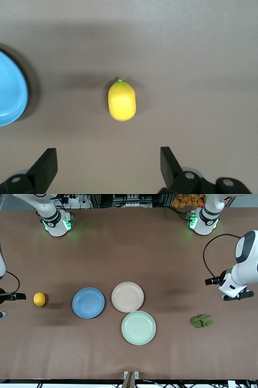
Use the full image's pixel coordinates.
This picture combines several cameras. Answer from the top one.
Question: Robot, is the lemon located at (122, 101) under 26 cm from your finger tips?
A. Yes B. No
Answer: A

